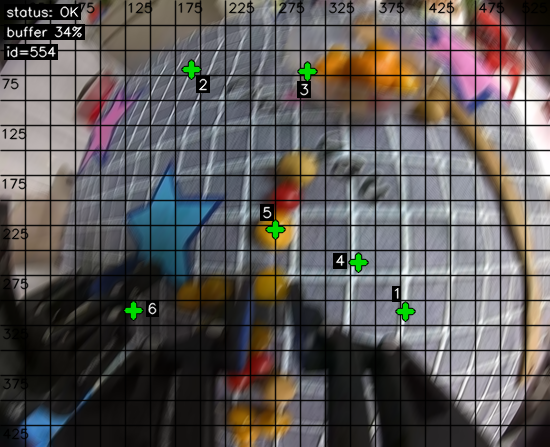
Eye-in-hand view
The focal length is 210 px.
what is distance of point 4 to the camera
Roughly 0.128 m from the viewpoint.

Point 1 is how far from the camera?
Looks like 0.113 m.

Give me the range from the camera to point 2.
Approximately 0.227 m.

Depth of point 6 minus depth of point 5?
About 0.051 m further away.

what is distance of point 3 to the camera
Point 3 sits about 0.107 m away.

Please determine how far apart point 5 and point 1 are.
~0.104 m

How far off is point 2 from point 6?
Straight line: 0.332 m.

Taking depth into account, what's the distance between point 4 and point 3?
Roughly 0.131 m in a straight line.

